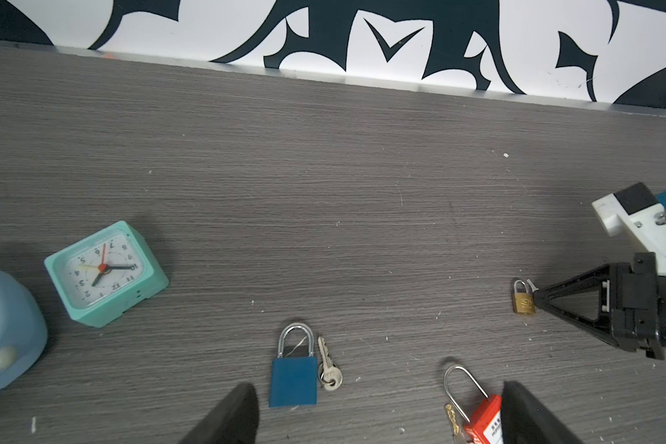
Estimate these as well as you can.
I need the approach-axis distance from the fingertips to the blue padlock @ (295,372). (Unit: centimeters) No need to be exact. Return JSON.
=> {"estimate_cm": 11}
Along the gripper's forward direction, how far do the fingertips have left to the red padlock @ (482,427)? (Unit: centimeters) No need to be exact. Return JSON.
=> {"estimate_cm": 9}
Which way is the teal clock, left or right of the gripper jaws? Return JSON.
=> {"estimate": "left"}
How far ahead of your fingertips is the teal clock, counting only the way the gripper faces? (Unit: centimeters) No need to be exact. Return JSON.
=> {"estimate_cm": 14}
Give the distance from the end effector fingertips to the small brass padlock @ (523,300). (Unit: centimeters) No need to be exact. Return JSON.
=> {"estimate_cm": 28}
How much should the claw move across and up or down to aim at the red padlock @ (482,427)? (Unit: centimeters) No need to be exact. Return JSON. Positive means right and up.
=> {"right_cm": 9, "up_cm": -16}
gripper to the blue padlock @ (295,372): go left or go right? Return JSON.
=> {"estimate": "left"}
